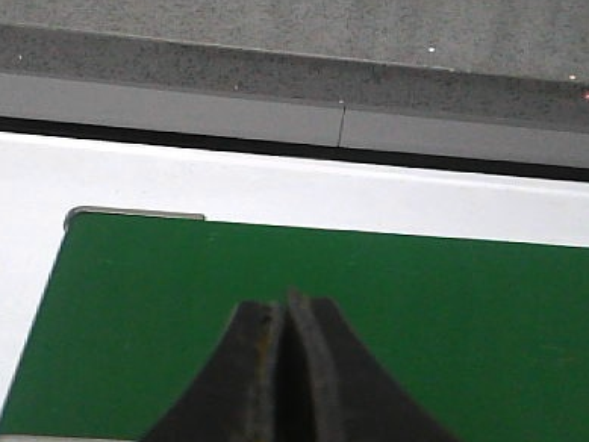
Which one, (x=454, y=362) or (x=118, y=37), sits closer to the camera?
(x=454, y=362)

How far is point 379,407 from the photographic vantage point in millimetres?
85

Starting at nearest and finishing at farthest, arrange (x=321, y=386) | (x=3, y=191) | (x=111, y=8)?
(x=321, y=386), (x=3, y=191), (x=111, y=8)

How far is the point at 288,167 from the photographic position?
24.03 inches

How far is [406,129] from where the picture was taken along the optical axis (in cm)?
61.5

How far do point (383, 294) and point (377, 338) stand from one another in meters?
0.033

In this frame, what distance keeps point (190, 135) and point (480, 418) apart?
35.9 cm

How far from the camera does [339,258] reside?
0.422 m

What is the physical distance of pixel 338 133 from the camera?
61.8 cm

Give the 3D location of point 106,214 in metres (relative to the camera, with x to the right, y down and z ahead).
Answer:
(-0.108, -0.004, 0.426)

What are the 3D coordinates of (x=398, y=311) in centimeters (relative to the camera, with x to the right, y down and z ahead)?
(5.5, 4.7, 39.3)

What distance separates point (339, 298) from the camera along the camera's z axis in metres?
0.395

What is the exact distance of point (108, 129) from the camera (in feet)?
2.004

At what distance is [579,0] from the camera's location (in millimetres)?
726

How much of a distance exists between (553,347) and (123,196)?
0.320m

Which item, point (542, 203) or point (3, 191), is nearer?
point (3, 191)

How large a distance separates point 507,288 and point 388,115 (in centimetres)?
22.8

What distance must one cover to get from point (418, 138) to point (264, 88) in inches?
5.46

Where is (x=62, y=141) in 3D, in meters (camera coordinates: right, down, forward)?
(-0.189, -0.065, 0.602)

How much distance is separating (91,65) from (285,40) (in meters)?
0.152

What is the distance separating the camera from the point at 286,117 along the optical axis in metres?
0.604

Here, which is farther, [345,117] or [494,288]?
[345,117]

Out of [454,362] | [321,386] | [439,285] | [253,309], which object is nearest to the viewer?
[321,386]
